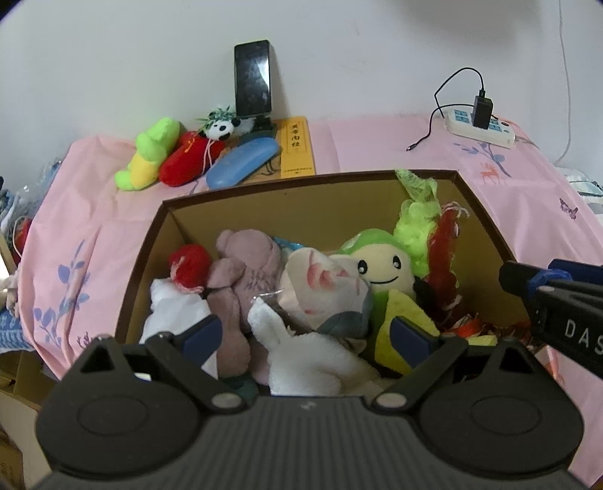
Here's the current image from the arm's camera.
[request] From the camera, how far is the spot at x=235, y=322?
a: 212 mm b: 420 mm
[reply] a
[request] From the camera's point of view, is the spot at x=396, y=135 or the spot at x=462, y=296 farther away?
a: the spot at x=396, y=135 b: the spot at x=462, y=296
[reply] a
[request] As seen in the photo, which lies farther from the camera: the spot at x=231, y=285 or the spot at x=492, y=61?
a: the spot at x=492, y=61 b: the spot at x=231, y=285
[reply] a
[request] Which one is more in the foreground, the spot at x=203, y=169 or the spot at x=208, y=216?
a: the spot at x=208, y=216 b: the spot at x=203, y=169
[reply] a
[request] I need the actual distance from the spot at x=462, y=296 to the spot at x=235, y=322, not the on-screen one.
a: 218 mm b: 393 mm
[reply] a
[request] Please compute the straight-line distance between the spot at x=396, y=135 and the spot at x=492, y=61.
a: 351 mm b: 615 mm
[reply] a
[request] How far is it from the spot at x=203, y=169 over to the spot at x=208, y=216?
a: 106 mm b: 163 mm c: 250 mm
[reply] c
